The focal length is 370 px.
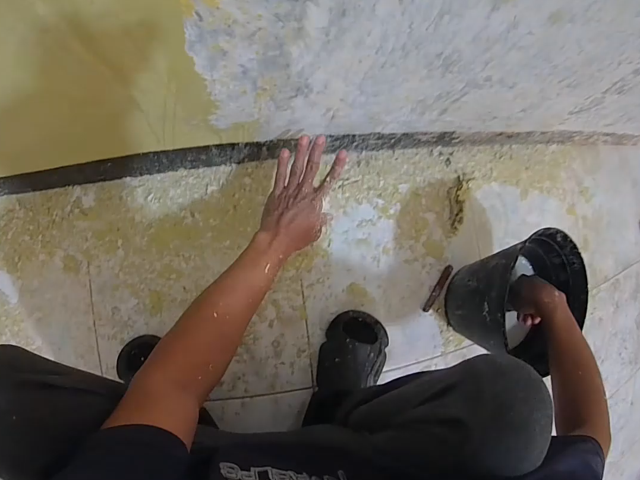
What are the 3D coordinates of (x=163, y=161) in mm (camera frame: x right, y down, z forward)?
(-267, -135, 576)

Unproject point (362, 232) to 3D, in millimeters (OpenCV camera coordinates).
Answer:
(81, -12, 691)

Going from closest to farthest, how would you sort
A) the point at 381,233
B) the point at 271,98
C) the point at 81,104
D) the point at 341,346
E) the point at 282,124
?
the point at 81,104 → the point at 271,98 → the point at 282,124 → the point at 341,346 → the point at 381,233

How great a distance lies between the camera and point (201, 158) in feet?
1.942

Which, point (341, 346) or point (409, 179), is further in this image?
point (409, 179)

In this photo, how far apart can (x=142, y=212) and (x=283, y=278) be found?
0.940ft

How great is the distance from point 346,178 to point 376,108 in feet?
0.645

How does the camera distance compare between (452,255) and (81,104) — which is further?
(452,255)

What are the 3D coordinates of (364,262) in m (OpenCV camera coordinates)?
(0.085, 0.043, 0.687)

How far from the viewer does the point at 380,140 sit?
652mm

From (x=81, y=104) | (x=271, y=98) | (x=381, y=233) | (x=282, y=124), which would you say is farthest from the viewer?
(x=381, y=233)

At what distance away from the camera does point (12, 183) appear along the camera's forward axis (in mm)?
506

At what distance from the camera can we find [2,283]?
1.724ft

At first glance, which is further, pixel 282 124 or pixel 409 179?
pixel 409 179

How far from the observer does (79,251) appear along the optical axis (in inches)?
22.80

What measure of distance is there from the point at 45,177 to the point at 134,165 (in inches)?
7.31

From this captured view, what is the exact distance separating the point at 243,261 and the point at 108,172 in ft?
1.094

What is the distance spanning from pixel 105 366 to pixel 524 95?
0.883 m

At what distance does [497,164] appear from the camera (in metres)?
0.776

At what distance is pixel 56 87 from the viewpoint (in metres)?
0.287

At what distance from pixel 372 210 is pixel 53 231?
0.626 meters

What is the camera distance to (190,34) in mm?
273

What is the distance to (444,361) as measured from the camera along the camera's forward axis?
697 mm
